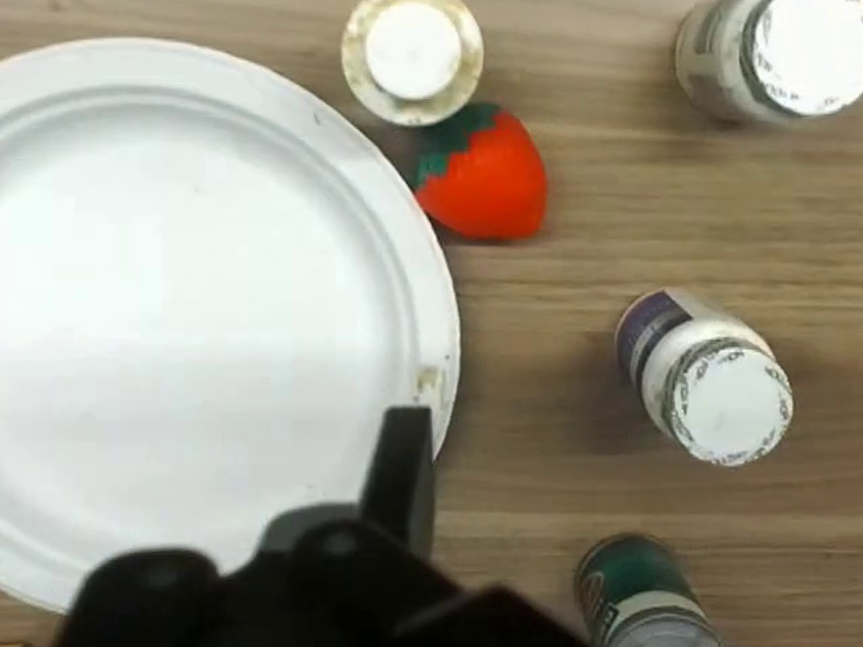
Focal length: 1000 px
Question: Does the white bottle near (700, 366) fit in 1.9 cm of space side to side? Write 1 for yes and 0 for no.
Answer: 0

